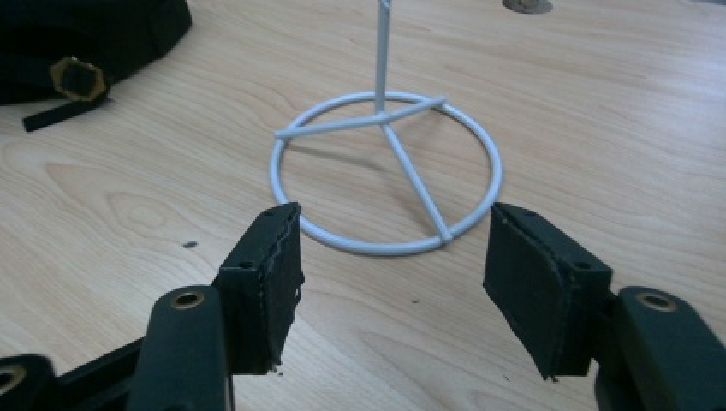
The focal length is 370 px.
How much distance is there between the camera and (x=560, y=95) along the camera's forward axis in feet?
0.88

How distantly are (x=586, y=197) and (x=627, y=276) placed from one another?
4.9 cm

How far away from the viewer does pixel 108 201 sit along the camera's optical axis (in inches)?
8.20

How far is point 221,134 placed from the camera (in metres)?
0.25

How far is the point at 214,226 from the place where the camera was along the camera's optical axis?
19.6 centimetres

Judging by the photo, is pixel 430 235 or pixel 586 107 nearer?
pixel 430 235

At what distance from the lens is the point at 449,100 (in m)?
0.27

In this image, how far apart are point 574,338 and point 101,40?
0.33 m

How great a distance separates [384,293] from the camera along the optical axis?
169mm

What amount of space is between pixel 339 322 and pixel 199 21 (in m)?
0.34

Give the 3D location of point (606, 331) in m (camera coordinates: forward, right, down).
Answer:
(0.068, 0.045, 0.023)

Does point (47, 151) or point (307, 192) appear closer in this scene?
point (307, 192)

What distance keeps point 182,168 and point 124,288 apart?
3.18 inches

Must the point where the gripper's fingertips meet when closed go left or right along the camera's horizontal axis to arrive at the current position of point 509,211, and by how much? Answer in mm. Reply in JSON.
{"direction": "right", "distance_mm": 29}

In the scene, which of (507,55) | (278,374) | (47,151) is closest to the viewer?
(278,374)

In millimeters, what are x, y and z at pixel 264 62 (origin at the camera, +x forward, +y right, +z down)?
(306, -81, -118)

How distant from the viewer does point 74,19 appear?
9.73 inches

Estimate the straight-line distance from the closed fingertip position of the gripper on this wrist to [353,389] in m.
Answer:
0.07

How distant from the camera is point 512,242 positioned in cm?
8.9

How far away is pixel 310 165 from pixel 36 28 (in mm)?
206

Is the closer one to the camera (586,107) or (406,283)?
(406,283)

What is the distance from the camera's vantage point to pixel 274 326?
2.92 inches

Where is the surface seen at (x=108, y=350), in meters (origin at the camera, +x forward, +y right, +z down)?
(0.154, -0.106, 0.061)

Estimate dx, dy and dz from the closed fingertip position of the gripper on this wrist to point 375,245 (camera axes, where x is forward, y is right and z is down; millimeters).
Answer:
(69, -2, 13)

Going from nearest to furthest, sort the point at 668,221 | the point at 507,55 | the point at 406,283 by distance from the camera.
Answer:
the point at 406,283 < the point at 668,221 < the point at 507,55

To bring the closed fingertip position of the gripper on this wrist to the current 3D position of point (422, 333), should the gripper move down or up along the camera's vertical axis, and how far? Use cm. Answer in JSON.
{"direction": "down", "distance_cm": 4.7}

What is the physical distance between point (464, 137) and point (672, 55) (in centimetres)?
21.4
